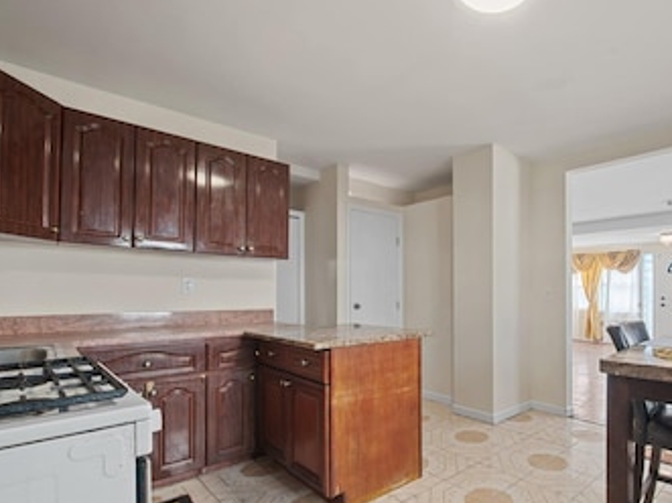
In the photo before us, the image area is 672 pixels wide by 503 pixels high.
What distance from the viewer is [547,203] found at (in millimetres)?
3383

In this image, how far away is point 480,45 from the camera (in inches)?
81.5

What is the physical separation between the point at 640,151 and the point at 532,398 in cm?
233

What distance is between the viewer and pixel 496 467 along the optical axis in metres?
2.21

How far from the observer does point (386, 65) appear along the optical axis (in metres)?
2.40

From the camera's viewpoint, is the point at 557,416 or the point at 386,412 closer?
the point at 386,412

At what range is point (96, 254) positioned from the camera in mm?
3098

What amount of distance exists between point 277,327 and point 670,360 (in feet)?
7.99

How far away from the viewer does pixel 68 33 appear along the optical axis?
2.57 m

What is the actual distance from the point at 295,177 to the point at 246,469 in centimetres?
284

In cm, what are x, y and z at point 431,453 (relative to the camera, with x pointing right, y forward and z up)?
(68, 254, -140)

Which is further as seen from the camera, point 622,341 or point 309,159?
point 309,159

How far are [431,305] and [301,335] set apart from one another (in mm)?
2020

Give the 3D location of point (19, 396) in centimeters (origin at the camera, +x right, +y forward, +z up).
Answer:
(-65, 111, -34)

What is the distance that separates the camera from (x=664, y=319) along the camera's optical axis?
6218mm

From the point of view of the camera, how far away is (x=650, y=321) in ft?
21.2

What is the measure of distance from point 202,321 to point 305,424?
1.40m

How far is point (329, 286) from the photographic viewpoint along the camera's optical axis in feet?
13.3

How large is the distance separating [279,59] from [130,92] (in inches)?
44.2

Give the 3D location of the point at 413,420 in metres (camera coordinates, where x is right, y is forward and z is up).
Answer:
(0.48, 2.20, -1.00)

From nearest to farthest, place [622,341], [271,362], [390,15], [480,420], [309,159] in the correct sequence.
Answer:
[622,341] < [390,15] < [271,362] < [480,420] < [309,159]

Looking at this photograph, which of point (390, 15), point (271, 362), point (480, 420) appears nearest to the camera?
point (390, 15)

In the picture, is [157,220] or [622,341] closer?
[622,341]
